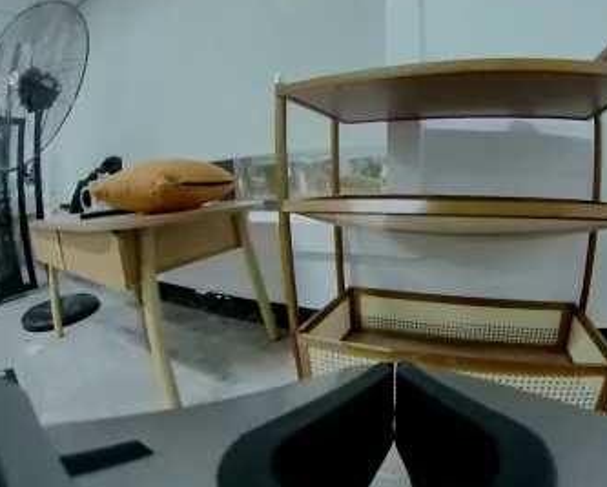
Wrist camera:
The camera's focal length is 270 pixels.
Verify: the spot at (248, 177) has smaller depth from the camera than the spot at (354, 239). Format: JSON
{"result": false}
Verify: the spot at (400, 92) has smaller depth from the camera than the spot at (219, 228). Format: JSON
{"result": true}
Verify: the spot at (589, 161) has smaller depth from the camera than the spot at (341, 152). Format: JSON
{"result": true}
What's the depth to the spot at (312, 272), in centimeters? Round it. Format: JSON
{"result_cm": 89}
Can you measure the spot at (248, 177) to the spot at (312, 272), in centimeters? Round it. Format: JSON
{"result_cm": 50}
